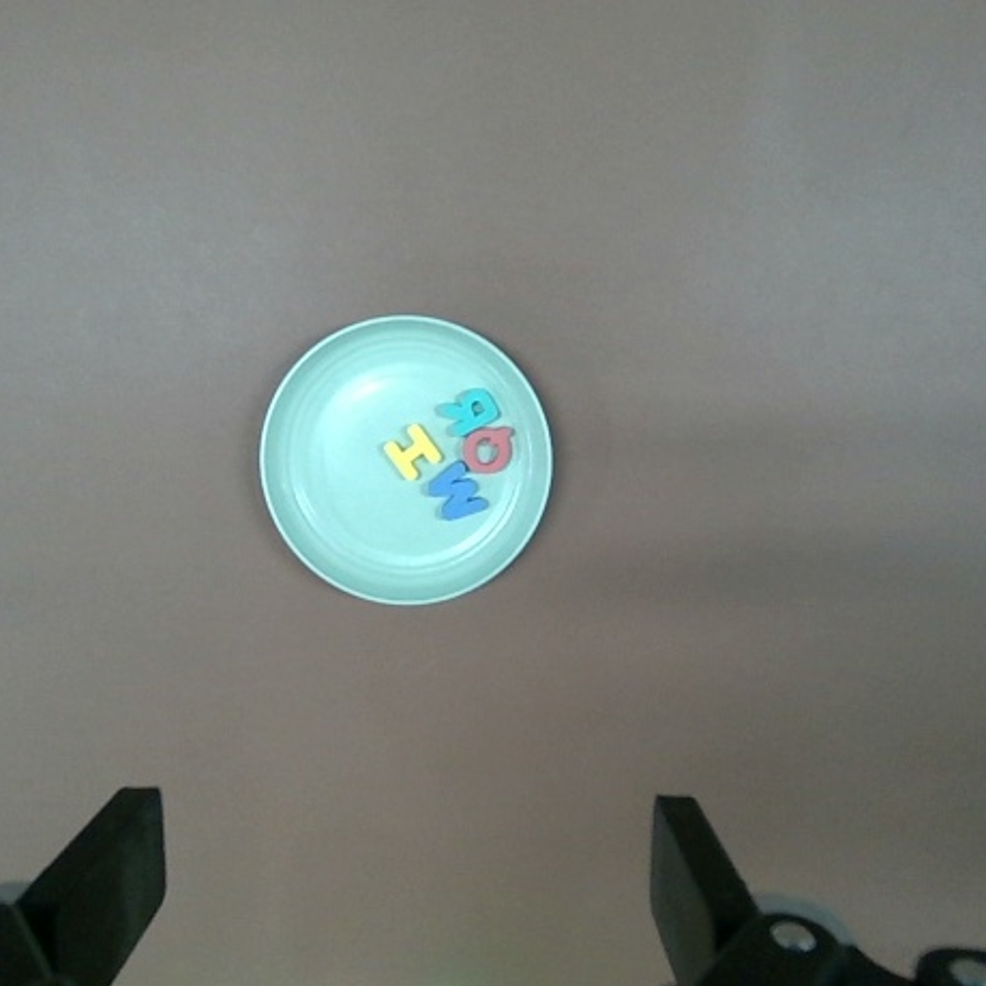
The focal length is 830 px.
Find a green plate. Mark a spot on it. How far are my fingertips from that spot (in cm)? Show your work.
Where the fingertips would meet: at (408, 837), depth: about 16.4 cm
Green plate: at (326, 506), depth: about 59.4 cm
Forward = object depth - fingertip depth = 59.4 - 16.4 = 43.0 cm
Right of the fingertips: about -8.5 cm
Down from the fingertips: about -7.4 cm
Straight-line distance = sqrt(forward^2 + right^2 + down^2) = sqrt(43.0^2 + (-8.5)^2 + (-7.4)^2) = 44.5 cm
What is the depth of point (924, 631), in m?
0.63
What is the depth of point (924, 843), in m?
0.67
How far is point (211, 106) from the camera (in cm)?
54.3
